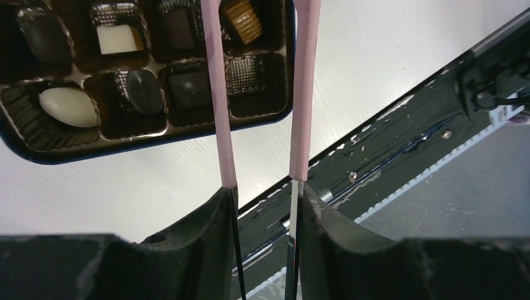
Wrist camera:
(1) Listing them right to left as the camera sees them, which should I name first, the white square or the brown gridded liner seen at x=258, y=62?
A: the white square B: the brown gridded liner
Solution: B: the brown gridded liner
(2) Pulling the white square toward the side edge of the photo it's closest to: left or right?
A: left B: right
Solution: A: left
